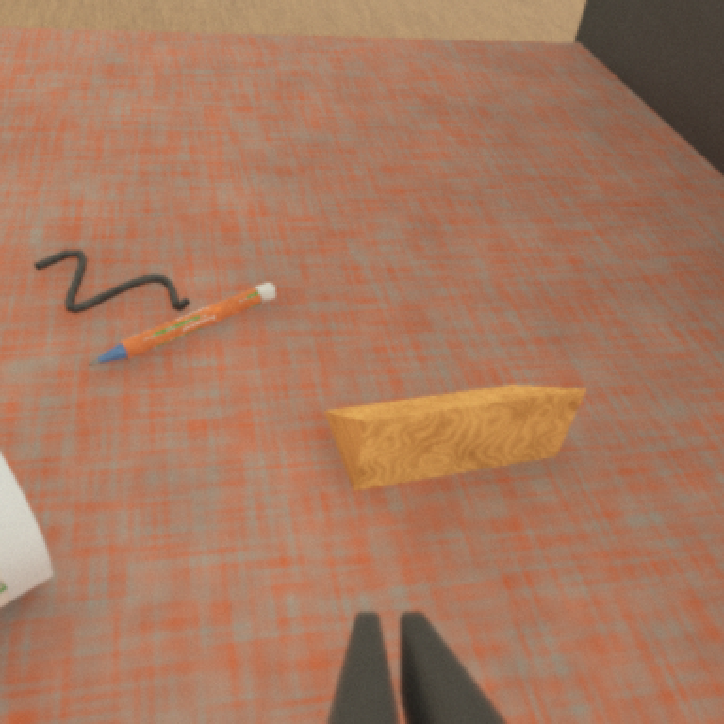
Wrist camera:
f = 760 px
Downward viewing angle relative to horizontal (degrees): 42
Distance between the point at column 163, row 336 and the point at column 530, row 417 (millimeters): 179
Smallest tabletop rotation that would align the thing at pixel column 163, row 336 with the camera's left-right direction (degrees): 41
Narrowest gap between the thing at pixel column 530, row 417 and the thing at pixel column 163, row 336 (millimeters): 79
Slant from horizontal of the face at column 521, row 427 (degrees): 90
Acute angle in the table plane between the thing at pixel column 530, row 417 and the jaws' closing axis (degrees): 15
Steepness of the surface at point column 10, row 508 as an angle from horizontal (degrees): 50
